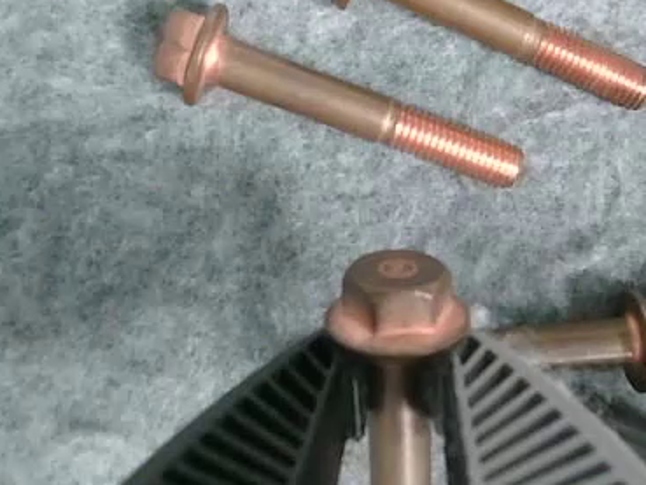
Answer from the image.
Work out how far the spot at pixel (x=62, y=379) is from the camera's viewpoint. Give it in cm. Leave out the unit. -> 16.0
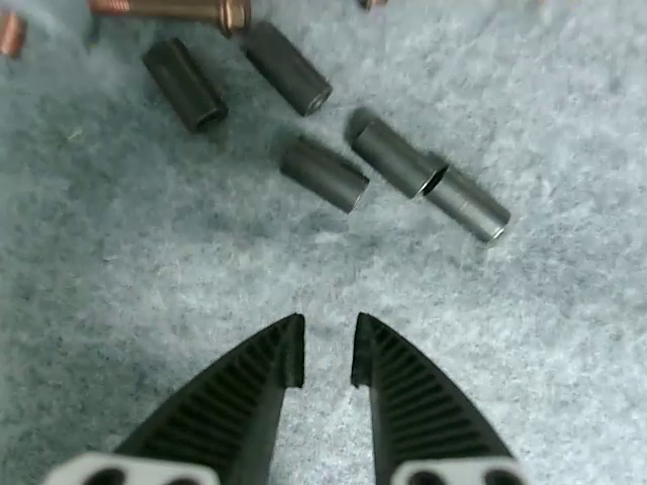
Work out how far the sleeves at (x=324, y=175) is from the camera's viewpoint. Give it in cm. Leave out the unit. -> 18.7
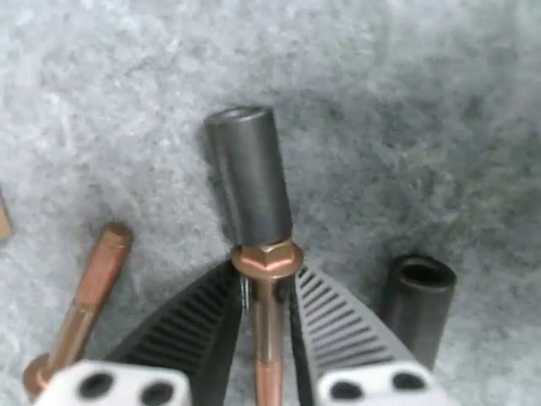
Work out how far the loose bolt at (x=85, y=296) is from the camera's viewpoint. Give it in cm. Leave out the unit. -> 11.2
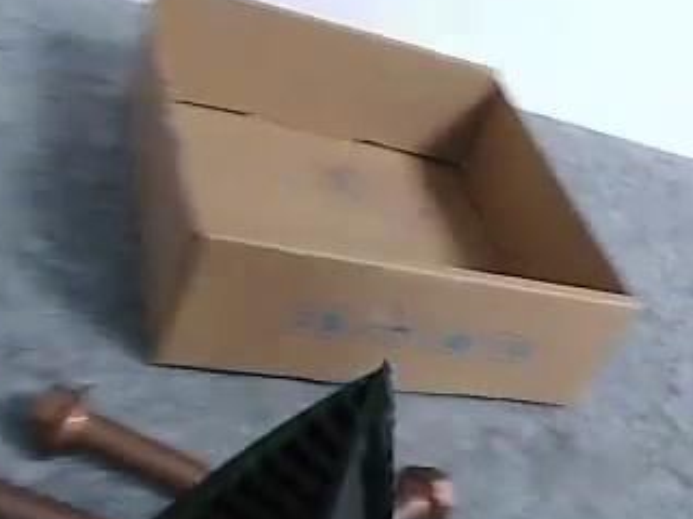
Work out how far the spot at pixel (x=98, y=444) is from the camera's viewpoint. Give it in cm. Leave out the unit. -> 25.4
